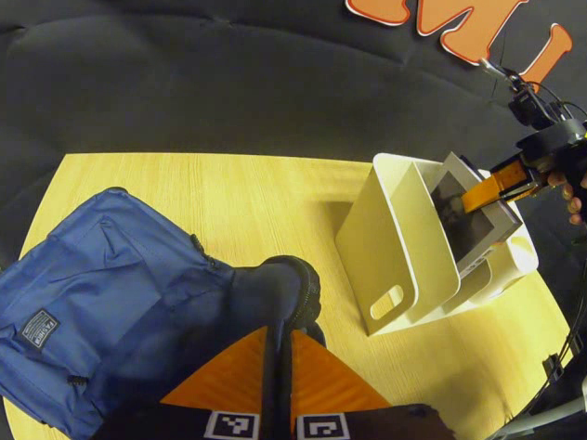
**Can you see whether the spot at (51, 317) or the spot at (238, 9) is farther from the camera?**
The spot at (238, 9)

**Let me know the depth of the open schoolbag at pixel (89, 318). (Use "missing" if it's out of view.)**
~0.262 meters

**The spot at (131, 162) to the spot at (53, 69), how far?**
~0.285 meters

